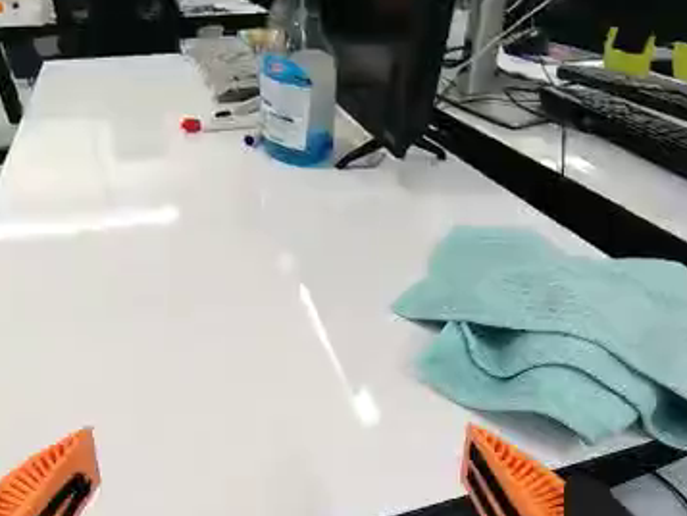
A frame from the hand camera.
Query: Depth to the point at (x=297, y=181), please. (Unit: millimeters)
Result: Depth: 593 mm.
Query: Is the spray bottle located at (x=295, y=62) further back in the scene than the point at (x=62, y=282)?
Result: Yes.
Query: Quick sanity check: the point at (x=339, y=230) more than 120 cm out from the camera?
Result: No.
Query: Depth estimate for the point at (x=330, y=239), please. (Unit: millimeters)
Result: Somewhere near 479 mm.
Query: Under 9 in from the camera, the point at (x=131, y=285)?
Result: No.
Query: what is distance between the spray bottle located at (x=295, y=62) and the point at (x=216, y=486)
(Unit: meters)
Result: It comes to 0.504 m.
